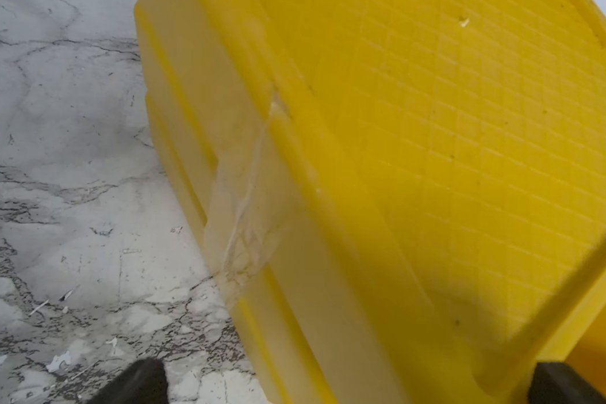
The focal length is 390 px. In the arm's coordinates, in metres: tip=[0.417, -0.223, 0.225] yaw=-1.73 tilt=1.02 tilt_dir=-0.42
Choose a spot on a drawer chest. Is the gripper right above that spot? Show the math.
Drawer chest: at (417, 47)
Spot straight below the gripper: (230, 385)
Gap right in the image ≈ 0.019 m
Gap up in the image ≈ 0.093 m
Image right, in the arm's axes = (cos(yaw), sin(yaw)) = (cos(-1.73), sin(-1.73)) = (-0.159, -0.987)
Image up, in the arm's axes = (-sin(yaw), cos(yaw)) = (0.987, -0.159)
Move = gap right × image right + gap up × image up = 0.019 × (-0.159, -0.987) + 0.093 × (0.987, -0.159) = (0.089, -0.034) m
Goal = tip + move = (0.417, -0.223) + (0.089, -0.034) = (0.506, -0.257) m
Length of the move = √(0.089² + (-0.034)²) = 0.095 m
Lined up (within 0.02 m)? 0.095 ≥ 0.02, so no
